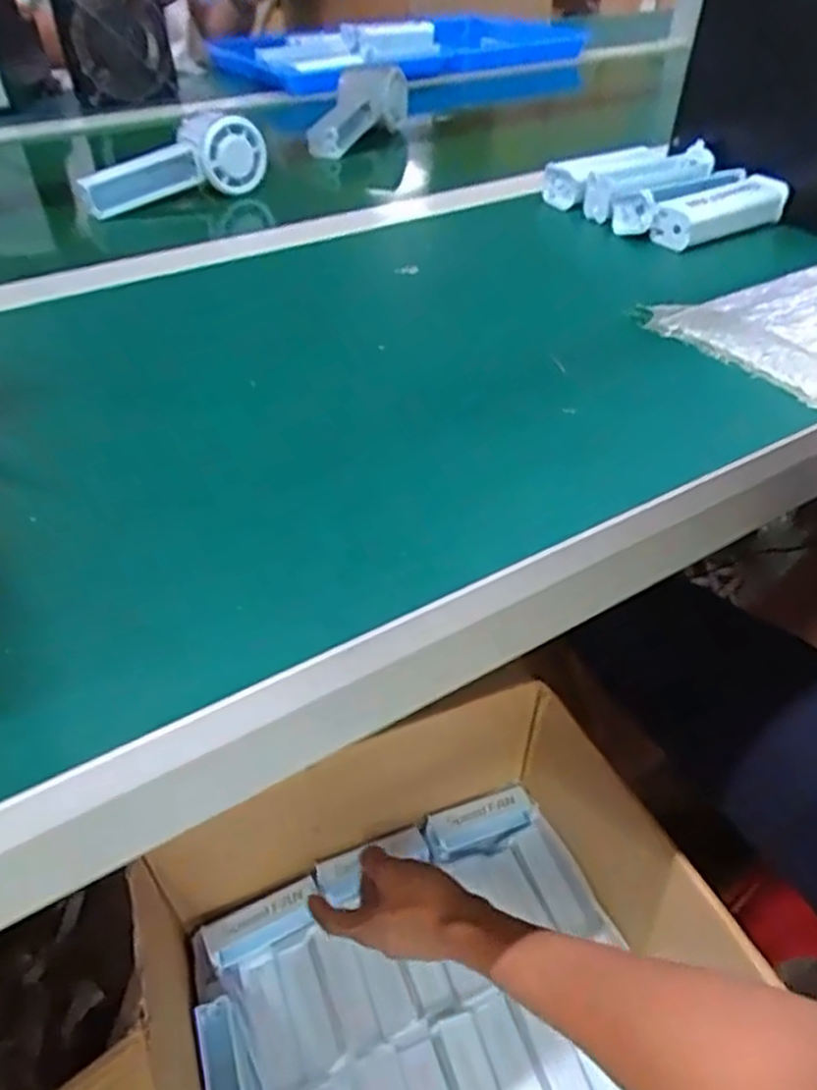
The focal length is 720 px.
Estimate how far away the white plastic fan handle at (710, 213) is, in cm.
51.4
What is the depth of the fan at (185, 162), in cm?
59.7
